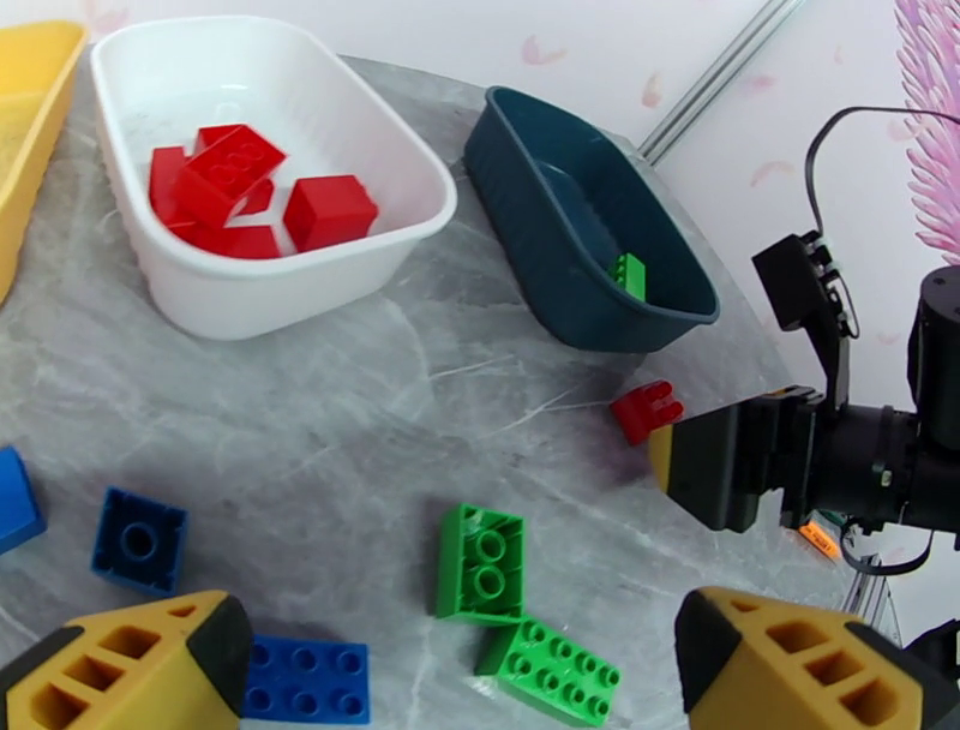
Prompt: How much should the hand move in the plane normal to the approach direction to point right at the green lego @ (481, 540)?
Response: 5mm right / 73mm down.

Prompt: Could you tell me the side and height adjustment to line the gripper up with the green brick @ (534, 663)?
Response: 26mm right / 102mm down.

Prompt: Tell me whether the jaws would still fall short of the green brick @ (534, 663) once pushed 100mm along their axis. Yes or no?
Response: No.

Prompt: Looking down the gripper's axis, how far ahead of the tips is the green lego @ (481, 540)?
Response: 94mm.

